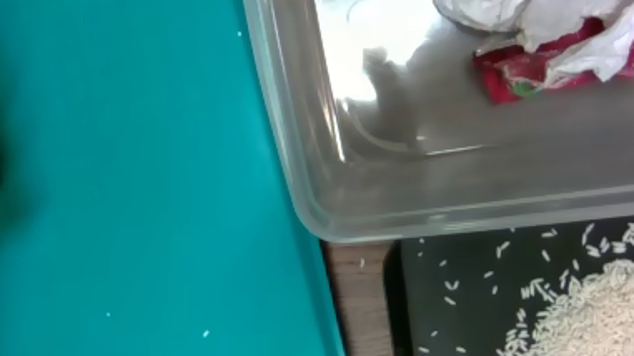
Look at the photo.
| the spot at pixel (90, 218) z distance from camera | 34.0cm |
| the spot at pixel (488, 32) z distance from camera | 28.4cm |
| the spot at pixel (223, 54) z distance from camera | 30.8cm |
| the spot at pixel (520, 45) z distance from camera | 26.6cm |
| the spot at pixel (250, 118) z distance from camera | 31.4cm |
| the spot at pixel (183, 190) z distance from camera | 32.8cm |
